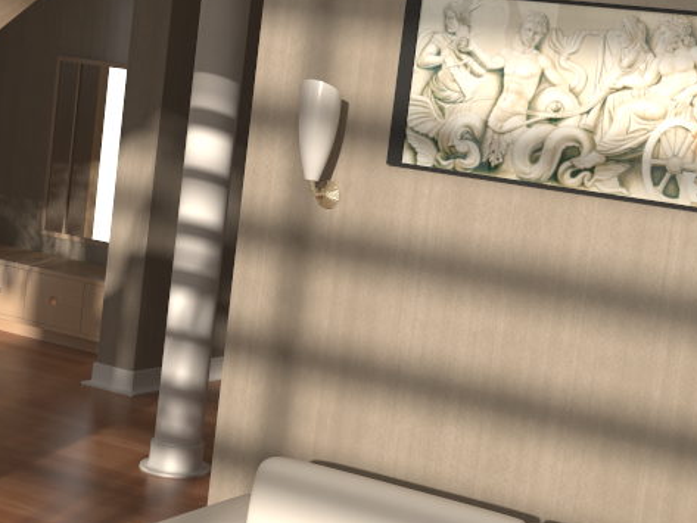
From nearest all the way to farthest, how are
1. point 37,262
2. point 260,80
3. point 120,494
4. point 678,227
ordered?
point 678,227 < point 260,80 < point 120,494 < point 37,262

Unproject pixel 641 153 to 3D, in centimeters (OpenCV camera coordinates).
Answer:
(74, -27, 324)

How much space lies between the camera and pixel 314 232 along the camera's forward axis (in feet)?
12.4

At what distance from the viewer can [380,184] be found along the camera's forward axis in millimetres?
3655

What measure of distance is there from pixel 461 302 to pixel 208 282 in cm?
229

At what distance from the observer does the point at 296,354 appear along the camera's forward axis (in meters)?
3.82

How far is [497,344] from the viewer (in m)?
3.48

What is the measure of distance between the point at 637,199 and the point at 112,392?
4401 mm

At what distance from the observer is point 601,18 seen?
328 centimetres

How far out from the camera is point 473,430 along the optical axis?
353 cm

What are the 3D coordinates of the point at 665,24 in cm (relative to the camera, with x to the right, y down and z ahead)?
(79, -59, 320)

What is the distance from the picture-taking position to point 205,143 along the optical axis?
556 centimetres

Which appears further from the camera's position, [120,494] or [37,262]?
[37,262]

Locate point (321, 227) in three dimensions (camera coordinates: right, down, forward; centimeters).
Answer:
(-7, -10, 376)

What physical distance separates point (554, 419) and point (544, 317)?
10.6 inches

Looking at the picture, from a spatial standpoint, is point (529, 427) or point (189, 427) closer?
point (529, 427)

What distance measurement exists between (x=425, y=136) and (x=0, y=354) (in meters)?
4.78

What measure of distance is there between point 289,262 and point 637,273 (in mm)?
1057

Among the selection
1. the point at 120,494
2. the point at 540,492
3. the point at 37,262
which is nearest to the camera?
the point at 540,492

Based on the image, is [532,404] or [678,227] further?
[532,404]

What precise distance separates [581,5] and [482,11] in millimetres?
283

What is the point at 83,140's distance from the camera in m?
8.62

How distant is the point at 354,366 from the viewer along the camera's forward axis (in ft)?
12.2
